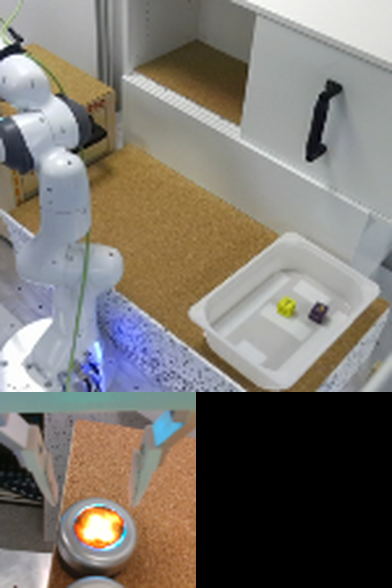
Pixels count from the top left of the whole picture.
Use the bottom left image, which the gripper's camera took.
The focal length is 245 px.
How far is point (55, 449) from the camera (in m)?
1.107
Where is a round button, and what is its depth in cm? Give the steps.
Pixel: (99, 528)
Endpoints: (70, 509), (124, 563)
Size in the image = √((124 - 70)² + (563 - 509)²) = 76 px
Real size ≈ 6.4 cm
Depth = focal length × real size / size in the image = 245 × 6.4 / 76 = 20.6 cm
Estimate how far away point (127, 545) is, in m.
0.200
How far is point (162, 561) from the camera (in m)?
0.239
